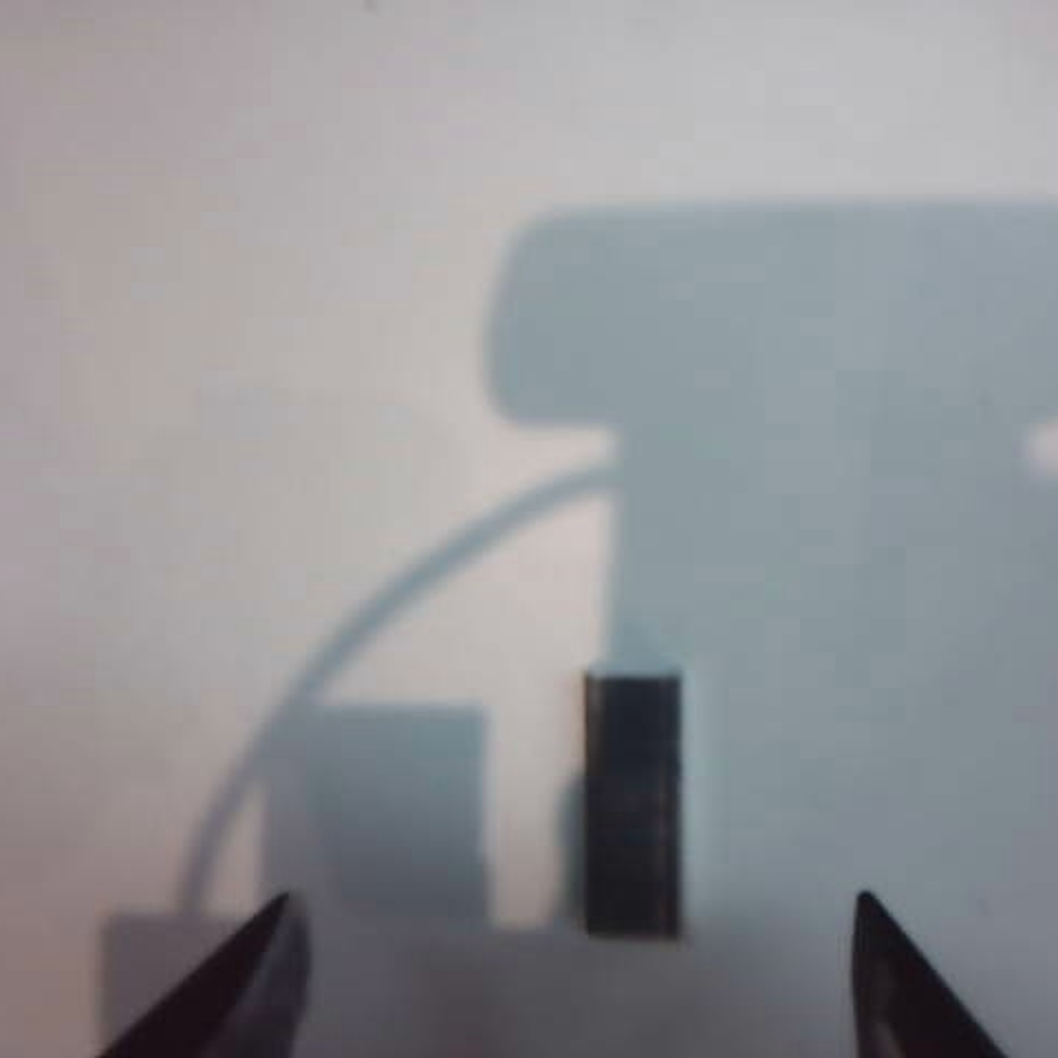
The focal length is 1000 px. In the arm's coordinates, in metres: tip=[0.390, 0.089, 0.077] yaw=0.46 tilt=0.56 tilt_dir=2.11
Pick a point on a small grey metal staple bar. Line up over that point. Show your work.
Small grey metal staple bar: at (631, 801)
Where the gripper would land: (621, 810)
Error right in the image ≈ 0.000 m
Error up in the image ≈ 0.001 m
Image right, in the arm's axes = (cos(yaw), sin(yaw)) = (cos(0.46), sin(0.46)) = (0.896, 0.444)
Image up, in the arm's axes = (-sin(yaw), cos(yaw)) = (-0.444, 0.896)
Move = error right × image right + error up × image up = 0.000 × (0.896, 0.444) + 0.001 × (-0.444, 0.896) = (0.000, 0.001) m
Target = tip + move = (0.390, 0.089) + (0.000, 0.001) = (0.390, 0.090) m
Length of the move = √(0.000² + 0.001²) = 0.001 m
Lined up to begin with (within 0.02 m)? 0.001 < 0.02, so yes
